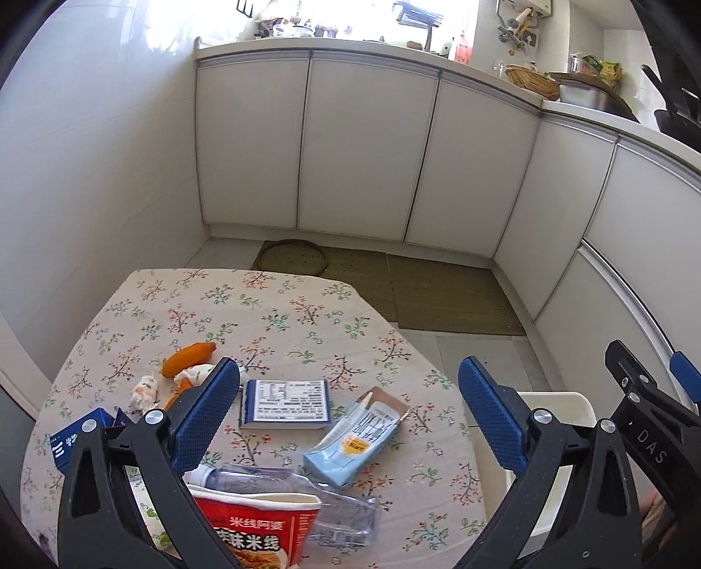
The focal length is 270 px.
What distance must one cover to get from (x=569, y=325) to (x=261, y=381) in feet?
2.478

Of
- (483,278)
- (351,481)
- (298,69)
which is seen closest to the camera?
(351,481)

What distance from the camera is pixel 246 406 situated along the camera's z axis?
0.264 metres

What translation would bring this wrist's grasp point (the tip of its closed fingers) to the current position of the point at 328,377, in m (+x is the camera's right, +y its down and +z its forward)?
(-0.027, 0.081, 0.196)

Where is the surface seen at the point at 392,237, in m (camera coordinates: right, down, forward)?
(0.157, -0.182, 0.994)

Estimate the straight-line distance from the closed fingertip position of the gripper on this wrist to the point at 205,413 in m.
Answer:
0.074

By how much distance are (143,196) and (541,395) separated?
100.4 cm

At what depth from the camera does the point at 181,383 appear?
260mm

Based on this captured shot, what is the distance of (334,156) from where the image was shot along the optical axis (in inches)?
31.76

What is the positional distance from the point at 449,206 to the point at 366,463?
88.7 cm

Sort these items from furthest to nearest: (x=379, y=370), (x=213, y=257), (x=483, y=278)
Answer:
(x=483, y=278)
(x=213, y=257)
(x=379, y=370)

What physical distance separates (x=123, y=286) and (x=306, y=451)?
0.452 meters

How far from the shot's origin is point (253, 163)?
32.20 inches

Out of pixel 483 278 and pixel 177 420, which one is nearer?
pixel 177 420

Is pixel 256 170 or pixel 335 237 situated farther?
pixel 335 237

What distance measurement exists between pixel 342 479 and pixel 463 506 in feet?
0.478

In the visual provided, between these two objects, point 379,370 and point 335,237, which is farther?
point 335,237

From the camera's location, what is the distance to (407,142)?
767 mm

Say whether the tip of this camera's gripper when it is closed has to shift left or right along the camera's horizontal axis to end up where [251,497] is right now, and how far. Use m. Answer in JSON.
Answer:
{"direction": "left", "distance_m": 0.073}

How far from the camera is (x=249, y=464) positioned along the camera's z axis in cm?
22.5

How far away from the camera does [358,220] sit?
95.7 centimetres

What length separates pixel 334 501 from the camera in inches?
7.04

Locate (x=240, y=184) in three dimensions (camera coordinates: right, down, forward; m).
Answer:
(-0.395, -0.364, 0.867)

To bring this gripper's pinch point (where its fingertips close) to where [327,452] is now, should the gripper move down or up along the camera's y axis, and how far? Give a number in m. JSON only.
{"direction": "down", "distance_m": 0.129}

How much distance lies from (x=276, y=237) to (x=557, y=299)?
1014 mm

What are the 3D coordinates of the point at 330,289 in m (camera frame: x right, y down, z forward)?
(-0.034, 0.006, 0.460)

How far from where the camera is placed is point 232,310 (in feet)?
1.239
